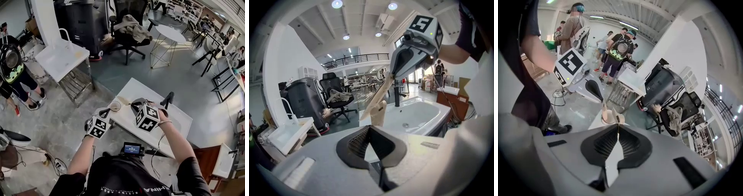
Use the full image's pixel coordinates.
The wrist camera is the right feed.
Query: For this image, determine the depth of the cup at (607, 118). I need it in centimetres.
Result: 27.6 cm
Query: If you measured from the camera, how much farther would point (597, 71) be than point (670, 102)? I need it in centimetres.
Result: 113.0 cm
Query: Which object, point (582, 95) or point (645, 63), has more distance to the camera?
Result: point (645, 63)
Query: distance from point (670, 102) to the cup at (607, 118)? I need it in centimetres.
Result: 116.0 cm
